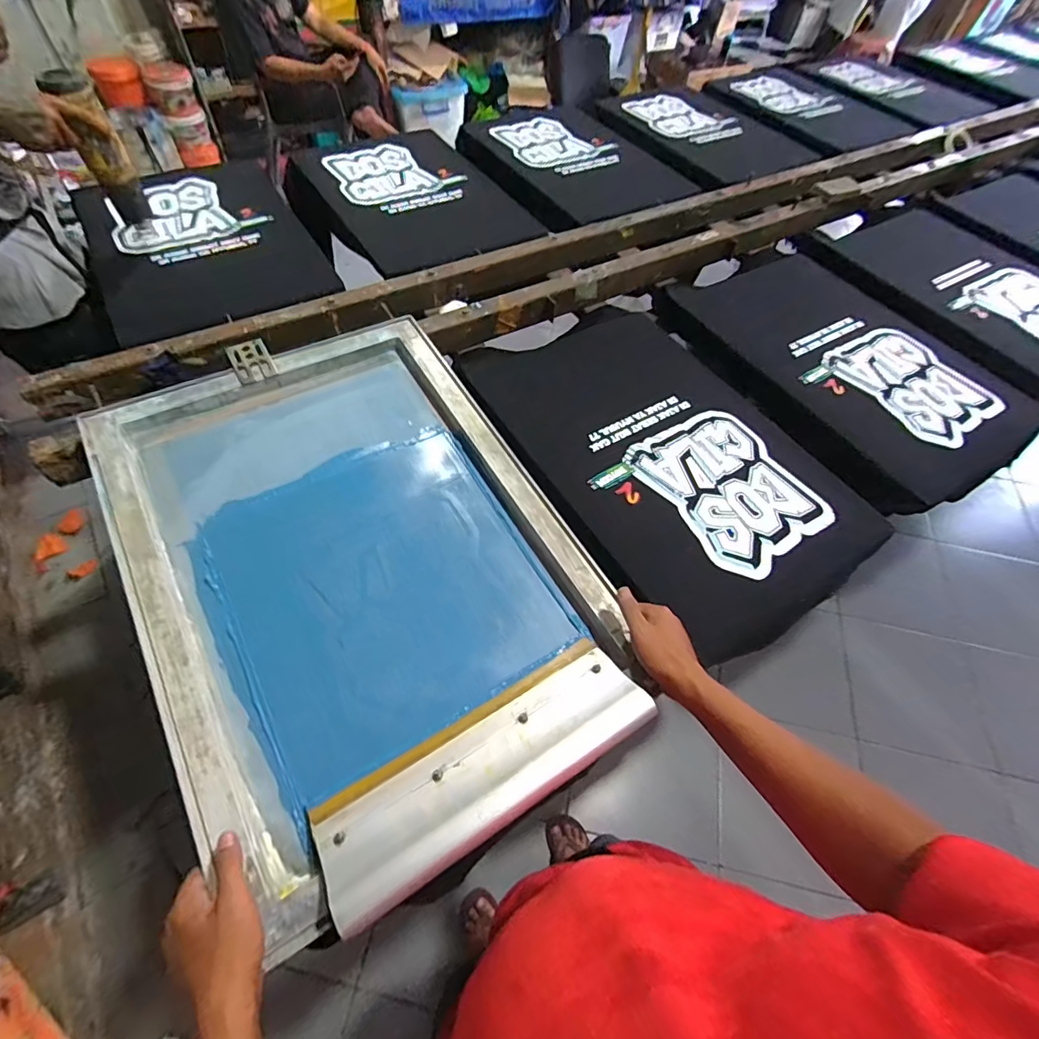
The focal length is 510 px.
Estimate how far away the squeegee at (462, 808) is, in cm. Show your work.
Edges: (324, 890), (625, 674)
Actual span ≈ 36.2 cm
Span in pixels = √((625 - 324)² + (890 - 674)²) = 370 px
Distance from the camera = focal length × actual span / span in pixels = 510 × 36.2 / 370 = 49.9 cm
